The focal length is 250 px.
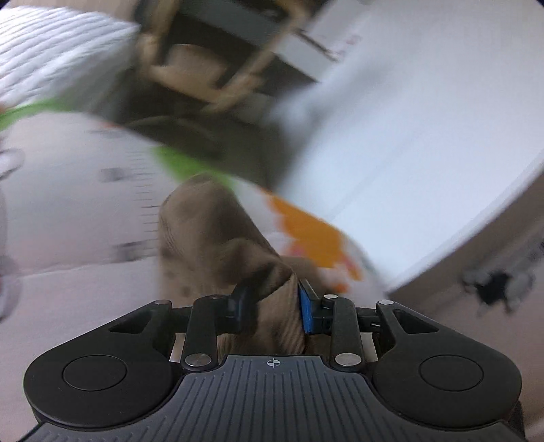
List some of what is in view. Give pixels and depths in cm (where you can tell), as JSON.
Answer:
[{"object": "printed play mat", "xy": [74, 217], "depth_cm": 20.3}, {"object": "white quilted bed", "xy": [51, 57]}, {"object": "brown corduroy dotted garment", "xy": [211, 238]}]

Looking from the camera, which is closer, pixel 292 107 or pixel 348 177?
pixel 348 177

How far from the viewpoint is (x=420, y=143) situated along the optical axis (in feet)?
2.314

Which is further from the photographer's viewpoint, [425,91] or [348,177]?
[348,177]

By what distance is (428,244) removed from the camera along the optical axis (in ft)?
2.059

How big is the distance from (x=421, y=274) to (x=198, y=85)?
38.40 inches

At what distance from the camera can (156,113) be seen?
1067mm

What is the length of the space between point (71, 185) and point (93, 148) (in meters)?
0.068

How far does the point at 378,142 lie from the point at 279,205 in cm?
66.6

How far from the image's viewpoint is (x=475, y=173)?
1.722 ft

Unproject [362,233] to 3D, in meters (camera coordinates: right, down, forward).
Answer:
(0.319, 0.032, 0.860)

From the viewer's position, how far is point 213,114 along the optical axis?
2.812ft

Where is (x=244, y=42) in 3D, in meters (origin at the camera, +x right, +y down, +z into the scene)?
(-0.102, -0.653, 0.729)

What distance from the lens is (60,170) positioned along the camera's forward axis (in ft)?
0.685

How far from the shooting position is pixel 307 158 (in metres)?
1.249

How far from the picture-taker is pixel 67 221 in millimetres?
196

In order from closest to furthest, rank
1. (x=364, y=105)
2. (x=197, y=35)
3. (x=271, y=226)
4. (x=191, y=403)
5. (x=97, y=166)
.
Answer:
1. (x=191, y=403)
2. (x=97, y=166)
3. (x=271, y=226)
4. (x=197, y=35)
5. (x=364, y=105)
